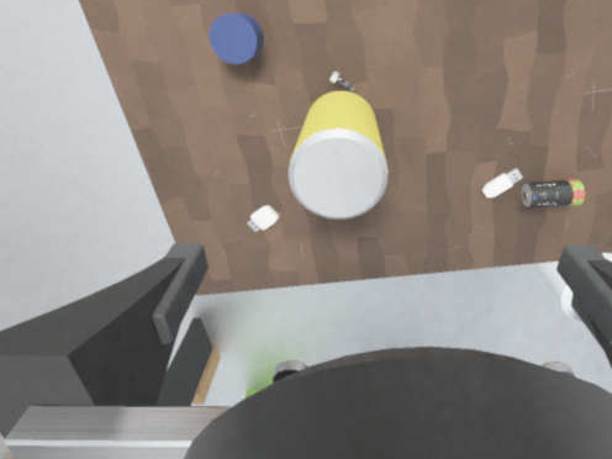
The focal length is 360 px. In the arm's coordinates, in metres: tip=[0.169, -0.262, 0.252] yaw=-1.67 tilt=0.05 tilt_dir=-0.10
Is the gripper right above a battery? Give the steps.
Battery: pixel (552, 194)
Going straight down, the gripper lands at: (358, 83)
Offset right in the picture ≈ 0.190 m
Offset up in the picture ≈ -0.100 m
Picture right, in the arm's axes = (cos(yaw), sin(yaw)) = (cos(-1.67), sin(-1.67)) = (-0.099, -0.995)
Picture up, in the arm's axes = (-sin(yaw), cos(yaw)) = (0.995, -0.099)
Move = offset right × picture right + offset up × picture up = 0.190 × (-0.099, -0.995) + (-0.100) × (0.995, -0.099) = (-0.118, -0.179) m
New position = tip + move = (0.169, -0.262) + (-0.118, -0.179) = (0.051, -0.441) m
Length of the move = √((-0.118)² + (-0.179)²) = 0.214 m
Lined up (within 0.02 m)? 0.214 ≥ 0.02, so no
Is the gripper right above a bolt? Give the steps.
Bolt: pixel (341, 82)
Going straight down, the gripper lands at: (358, 83)
Offset right in the picture ≈ -0.015 m
Offset up in the picture ≈ 0.002 m
Picture right, in the arm's axes = (cos(yaw), sin(yaw)) = (cos(-1.67), sin(-1.67)) = (-0.099, -0.995)
Picture up, in the arm's axes = (-sin(yaw), cos(yaw)) = (0.995, -0.099)
Move = offset right × picture right + offset up × picture up = -0.015 × (-0.099, -0.995) + 0.002 × (0.995, -0.099) = (0.003, 0.015) m
New position = tip + move = (0.169, -0.262) + (0.003, 0.015) = (0.172, -0.247) m
Length of the move = √(0.003² + 0.015²) = 0.015 m
Lined up (within 0.02 m)? 0.015 < 0.02, so yes
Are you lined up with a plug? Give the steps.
Plug: pixel (263, 219)
Going straight down, the gripper lands at: (358, 83)
Offset right in the picture ≈ -0.097 m
Offset up in the picture ≈ -0.141 m
Picture right, in the arm's axes = (cos(yaw), sin(yaw)) = (cos(-1.67), sin(-1.67)) = (-0.099, -0.995)
Picture up, in the arm's axes = (-sin(yaw), cos(yaw)) = (0.995, -0.099)
Move = offset right × picture right + offset up × picture up = -0.097 × (-0.099, -0.995) + (-0.141) × (0.995, -0.099) = (-0.131, 0.110) m
New position = tip + move = (0.169, -0.262) + (-0.131, 0.110) = (0.038, -0.152) m
Length of the move = √((-0.131)² + 0.110²) = 0.171 m
Lined up (within 0.02 m)? 0.171 ≥ 0.02, so no
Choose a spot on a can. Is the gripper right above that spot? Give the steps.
Can: pixel (338, 158)
Going straight down, the gripper lands at: (358, 83)
Offset right in the picture ≈ -0.015 m
Offset up in the picture ≈ -0.025 m
Picture right, in the arm's axes = (cos(yaw), sin(yaw)) = (cos(-1.67), sin(-1.67)) = (-0.099, -0.995)
Picture up, in the arm's axes = (-sin(yaw), cos(yaw)) = (0.995, -0.099)
Move = offset right × picture right + offset up × picture up = -0.015 × (-0.099, -0.995) + (-0.025) × (0.995, -0.099) = (-0.023, 0.017) m
New position = tip + move = (0.169, -0.262) + (-0.023, 0.017) = (0.146, -0.245) m
Length of the move = √((-0.023)² + 0.017²) = 0.029 m
Lined up (within 0.02 m)? 0.029 ≥ 0.02, so no
